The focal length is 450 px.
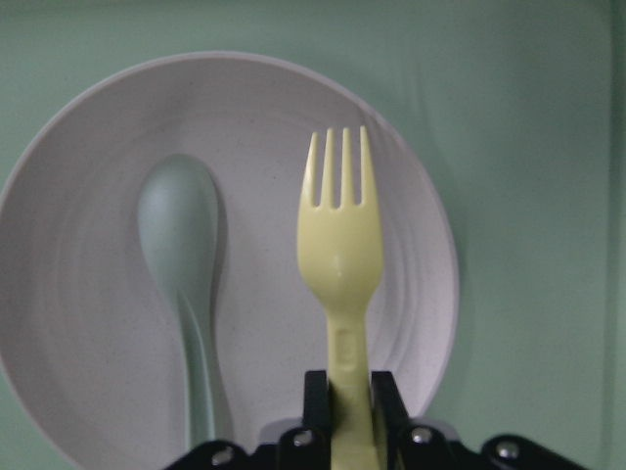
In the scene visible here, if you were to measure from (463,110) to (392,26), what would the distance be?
1.91 inches

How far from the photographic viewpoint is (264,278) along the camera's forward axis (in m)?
0.213

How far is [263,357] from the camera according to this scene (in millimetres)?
218

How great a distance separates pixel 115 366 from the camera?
21.9cm

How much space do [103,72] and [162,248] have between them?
0.086 metres

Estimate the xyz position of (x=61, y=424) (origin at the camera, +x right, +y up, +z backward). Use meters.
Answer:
(-0.122, -0.090, -0.217)

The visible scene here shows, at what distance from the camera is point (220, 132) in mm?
204

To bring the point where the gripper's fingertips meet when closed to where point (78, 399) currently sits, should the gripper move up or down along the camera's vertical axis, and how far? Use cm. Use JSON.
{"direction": "down", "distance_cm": 2.2}

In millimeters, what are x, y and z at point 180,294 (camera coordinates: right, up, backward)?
(-59, -25, -201)

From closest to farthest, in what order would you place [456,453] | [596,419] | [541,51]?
1. [456,453]
2. [541,51]
3. [596,419]

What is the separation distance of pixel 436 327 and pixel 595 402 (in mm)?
98

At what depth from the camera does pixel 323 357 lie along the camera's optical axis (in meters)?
0.217

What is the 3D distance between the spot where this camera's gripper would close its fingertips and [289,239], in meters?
0.079

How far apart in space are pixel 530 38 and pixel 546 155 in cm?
5.2

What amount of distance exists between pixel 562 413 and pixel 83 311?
236mm

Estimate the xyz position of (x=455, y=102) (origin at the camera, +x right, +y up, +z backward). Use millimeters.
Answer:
(64, 61, -205)

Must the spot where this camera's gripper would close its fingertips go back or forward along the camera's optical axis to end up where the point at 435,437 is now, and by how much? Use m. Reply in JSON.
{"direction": "back", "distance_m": 0.049}

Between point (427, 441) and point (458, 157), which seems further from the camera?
point (458, 157)

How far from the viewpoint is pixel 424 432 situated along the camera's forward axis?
0.372 feet

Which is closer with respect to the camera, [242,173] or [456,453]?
[456,453]

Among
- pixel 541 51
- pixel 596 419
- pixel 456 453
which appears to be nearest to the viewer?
pixel 456 453

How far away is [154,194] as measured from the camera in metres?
0.195

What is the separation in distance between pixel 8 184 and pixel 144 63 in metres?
0.077

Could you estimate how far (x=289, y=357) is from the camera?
217 millimetres

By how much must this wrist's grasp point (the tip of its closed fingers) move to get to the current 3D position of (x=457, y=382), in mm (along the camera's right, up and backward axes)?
(57, -13, -60)

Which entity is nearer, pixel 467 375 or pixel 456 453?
pixel 456 453

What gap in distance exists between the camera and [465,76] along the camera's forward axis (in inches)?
8.01
